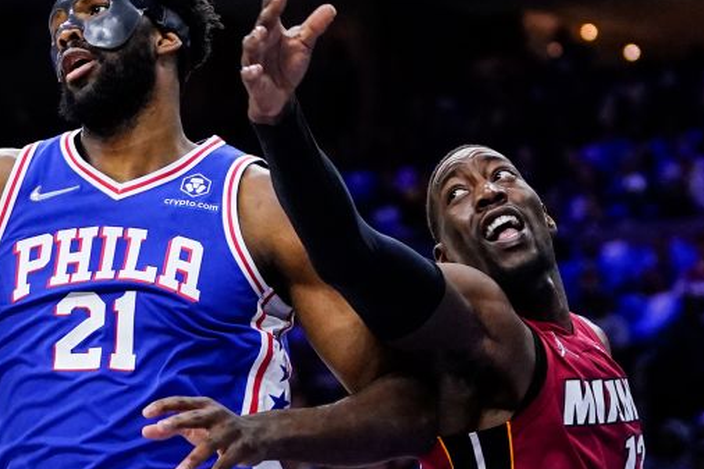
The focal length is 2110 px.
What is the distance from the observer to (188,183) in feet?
13.4

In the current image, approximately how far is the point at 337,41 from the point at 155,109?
18107mm

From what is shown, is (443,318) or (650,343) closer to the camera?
(443,318)

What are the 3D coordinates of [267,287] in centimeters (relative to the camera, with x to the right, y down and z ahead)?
(-16, 10, 401)

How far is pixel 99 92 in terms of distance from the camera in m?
4.13

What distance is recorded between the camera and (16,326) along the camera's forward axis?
3.99m

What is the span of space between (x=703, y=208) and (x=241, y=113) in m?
6.84

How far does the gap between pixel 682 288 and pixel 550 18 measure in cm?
817

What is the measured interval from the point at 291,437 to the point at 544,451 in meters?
0.91

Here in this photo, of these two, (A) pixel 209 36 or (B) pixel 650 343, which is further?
(B) pixel 650 343

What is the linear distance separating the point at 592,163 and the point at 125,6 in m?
13.9

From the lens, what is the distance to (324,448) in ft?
12.3

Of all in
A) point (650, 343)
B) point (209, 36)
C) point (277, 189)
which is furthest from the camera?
point (650, 343)

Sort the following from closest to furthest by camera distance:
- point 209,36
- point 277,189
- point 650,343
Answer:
point 277,189, point 209,36, point 650,343

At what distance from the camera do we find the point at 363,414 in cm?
391

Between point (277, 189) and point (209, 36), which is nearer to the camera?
point (277, 189)

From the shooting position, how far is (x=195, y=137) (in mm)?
22691

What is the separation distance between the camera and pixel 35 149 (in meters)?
4.24

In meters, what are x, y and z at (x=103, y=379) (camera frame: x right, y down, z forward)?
(-0.46, 0.27, 3.87)

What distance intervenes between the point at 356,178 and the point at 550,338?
14.4m

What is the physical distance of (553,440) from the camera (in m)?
4.44

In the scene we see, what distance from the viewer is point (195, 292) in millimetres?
3923

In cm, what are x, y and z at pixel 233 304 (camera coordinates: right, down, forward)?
(-22, 13, 396)
